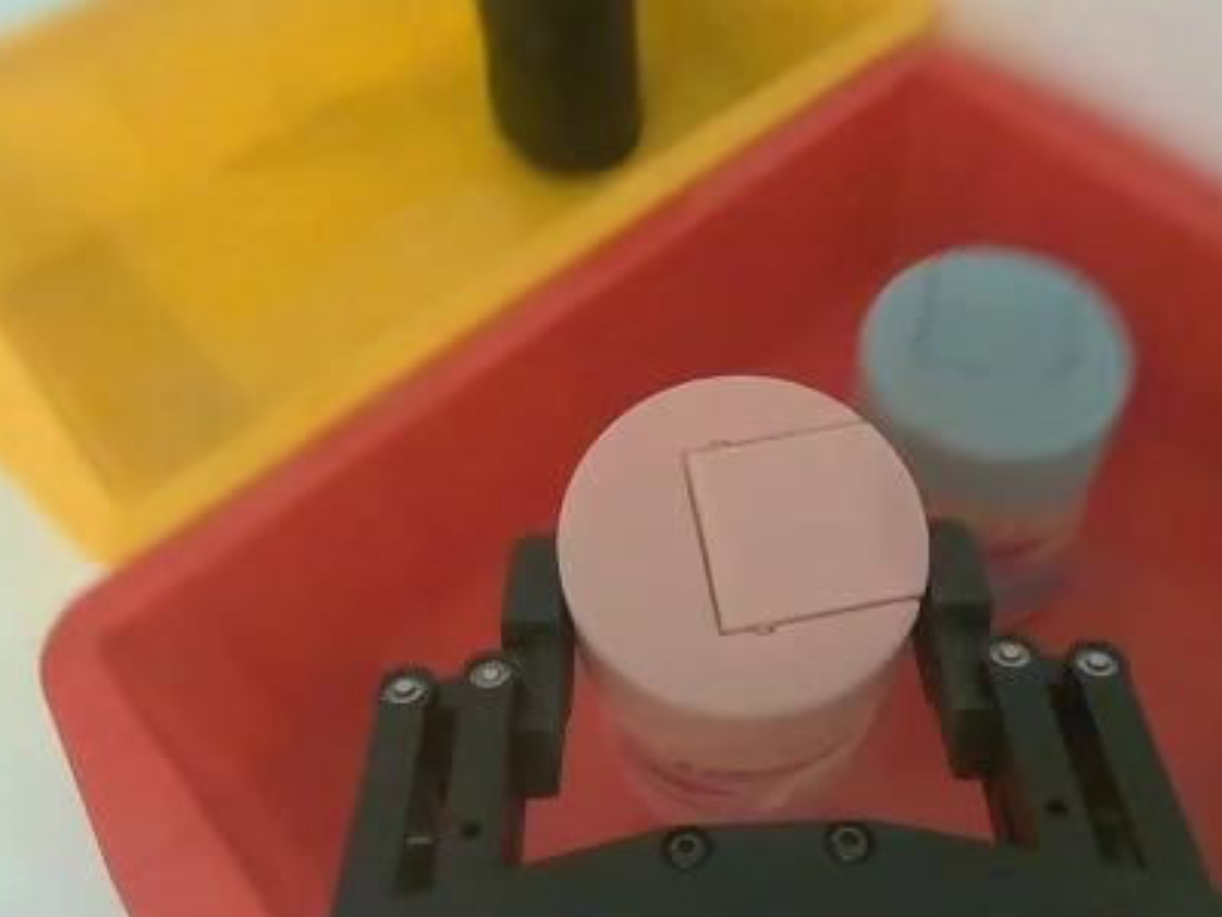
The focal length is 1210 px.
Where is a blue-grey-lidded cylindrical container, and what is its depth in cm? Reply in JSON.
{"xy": [1000, 365], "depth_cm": 21.9}
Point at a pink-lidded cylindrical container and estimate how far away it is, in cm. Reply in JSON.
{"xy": [728, 505], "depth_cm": 16.1}
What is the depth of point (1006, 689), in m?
0.14
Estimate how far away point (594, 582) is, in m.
0.16
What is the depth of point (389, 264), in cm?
34.9
